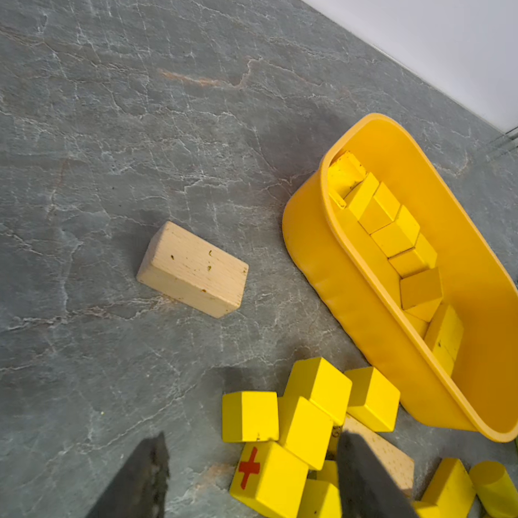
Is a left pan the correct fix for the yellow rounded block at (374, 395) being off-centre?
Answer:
no
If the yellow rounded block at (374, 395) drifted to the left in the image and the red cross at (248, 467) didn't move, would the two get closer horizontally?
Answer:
yes
